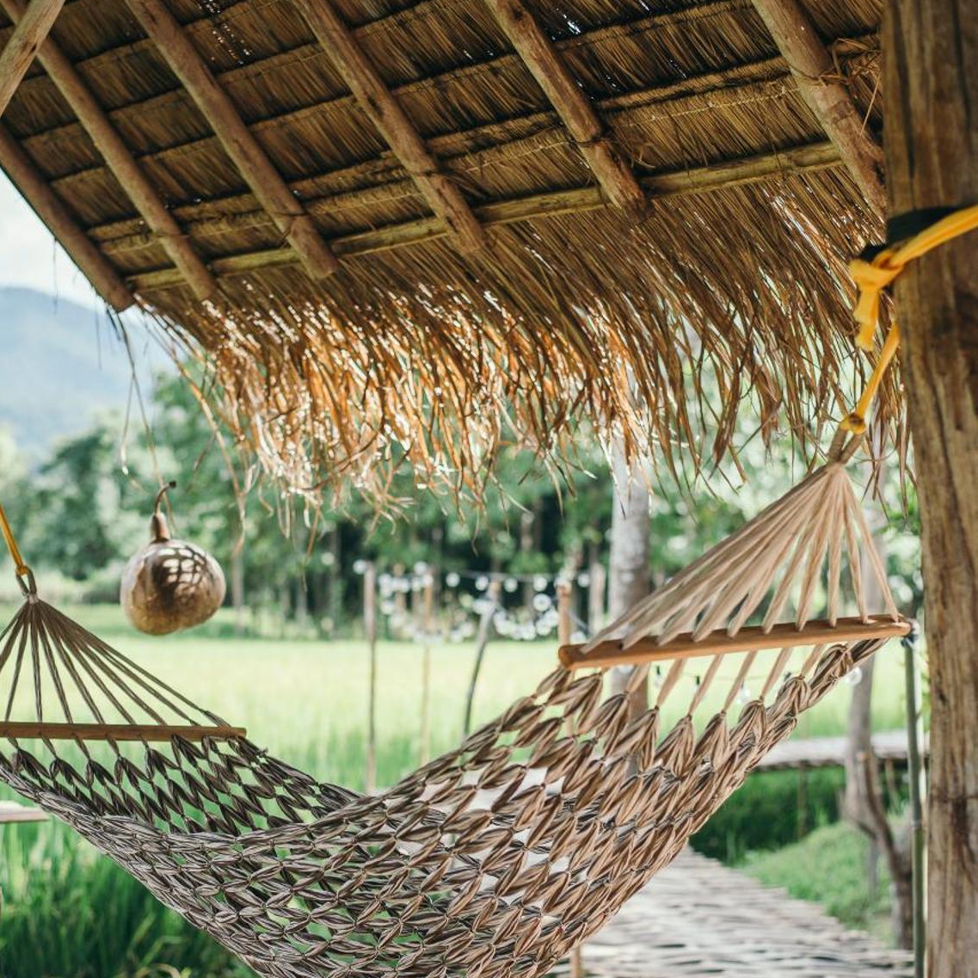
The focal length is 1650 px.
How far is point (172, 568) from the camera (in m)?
3.635
